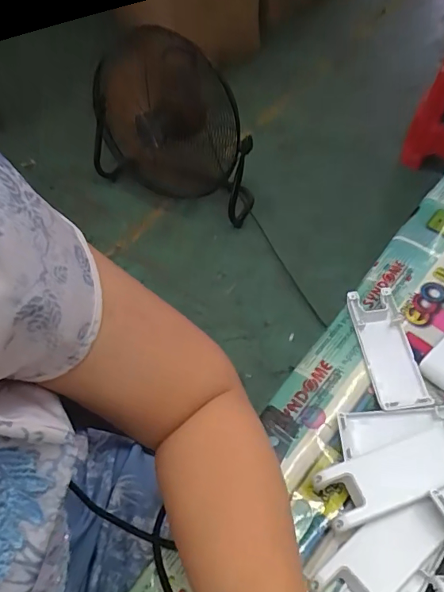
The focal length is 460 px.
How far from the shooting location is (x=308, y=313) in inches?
50.13

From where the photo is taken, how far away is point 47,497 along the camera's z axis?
0.244m

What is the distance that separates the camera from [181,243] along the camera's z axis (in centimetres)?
153.3

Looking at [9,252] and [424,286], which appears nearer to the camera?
[9,252]

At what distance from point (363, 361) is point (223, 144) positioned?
104.8cm

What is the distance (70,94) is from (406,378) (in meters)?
1.385

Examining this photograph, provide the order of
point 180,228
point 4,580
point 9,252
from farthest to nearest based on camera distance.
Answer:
point 180,228 → point 4,580 → point 9,252

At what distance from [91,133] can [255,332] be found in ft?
2.717

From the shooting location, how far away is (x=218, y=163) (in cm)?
143.6

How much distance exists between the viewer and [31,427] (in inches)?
8.63

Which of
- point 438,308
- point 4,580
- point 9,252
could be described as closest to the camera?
point 9,252

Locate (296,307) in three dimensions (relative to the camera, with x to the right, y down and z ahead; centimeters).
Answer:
(20.9, 3.2, 129.0)

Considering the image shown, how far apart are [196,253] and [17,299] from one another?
1319 millimetres

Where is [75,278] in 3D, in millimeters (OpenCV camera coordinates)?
(-73, -9, 228)

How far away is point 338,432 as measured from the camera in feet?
1.124

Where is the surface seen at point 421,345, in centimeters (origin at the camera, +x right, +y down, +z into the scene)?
(16.7, 4.1, 38.2)

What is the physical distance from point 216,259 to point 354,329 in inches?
41.60

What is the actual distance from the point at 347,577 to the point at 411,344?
0.187m

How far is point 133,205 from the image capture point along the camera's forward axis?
1.565 metres

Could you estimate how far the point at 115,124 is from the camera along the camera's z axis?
1.431 meters

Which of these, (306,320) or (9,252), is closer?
(9,252)

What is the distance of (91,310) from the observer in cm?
24.1
